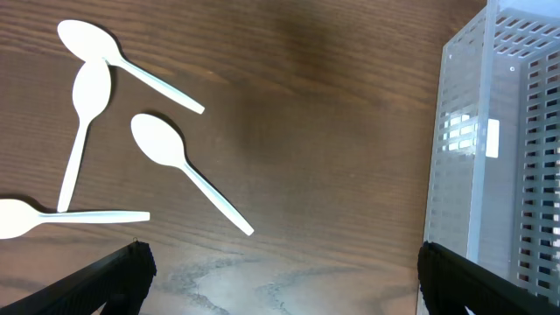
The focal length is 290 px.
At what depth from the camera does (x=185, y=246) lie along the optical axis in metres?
0.293

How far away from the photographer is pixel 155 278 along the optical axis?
0.287m

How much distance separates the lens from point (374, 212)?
1.026ft

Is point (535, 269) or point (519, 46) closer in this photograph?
point (535, 269)

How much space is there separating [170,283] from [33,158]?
0.624ft

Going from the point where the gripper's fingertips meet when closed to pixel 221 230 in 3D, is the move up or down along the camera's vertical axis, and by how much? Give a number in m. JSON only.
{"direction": "down", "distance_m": 0.042}

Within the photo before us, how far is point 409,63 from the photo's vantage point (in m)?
0.335

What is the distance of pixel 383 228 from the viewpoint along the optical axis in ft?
1.023

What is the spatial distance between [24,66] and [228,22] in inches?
8.68

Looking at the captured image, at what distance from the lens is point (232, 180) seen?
0.996 ft

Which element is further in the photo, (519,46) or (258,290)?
(519,46)

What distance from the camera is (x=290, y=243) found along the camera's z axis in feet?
0.990

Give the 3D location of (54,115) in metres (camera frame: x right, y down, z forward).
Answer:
(-0.239, -0.044, 0.295)

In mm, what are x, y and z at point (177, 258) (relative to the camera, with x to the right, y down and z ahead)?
(-108, 103, 291)

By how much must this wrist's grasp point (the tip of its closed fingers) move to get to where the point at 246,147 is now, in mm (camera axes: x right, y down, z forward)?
(-38, -45, 213)

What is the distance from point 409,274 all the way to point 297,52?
10.86 inches

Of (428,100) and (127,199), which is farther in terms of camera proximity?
(428,100)

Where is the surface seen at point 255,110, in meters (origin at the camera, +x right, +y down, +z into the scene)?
(-0.029, -0.052, 0.313)

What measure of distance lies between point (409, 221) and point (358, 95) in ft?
0.500

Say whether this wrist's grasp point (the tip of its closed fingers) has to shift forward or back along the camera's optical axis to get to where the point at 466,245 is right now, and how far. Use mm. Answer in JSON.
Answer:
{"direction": "forward", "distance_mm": 136}

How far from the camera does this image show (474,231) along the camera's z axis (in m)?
0.229

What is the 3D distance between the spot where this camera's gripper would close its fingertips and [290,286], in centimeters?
22.6

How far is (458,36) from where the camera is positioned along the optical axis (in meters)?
0.301

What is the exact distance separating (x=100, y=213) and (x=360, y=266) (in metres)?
0.278

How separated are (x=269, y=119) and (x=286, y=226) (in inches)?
4.61
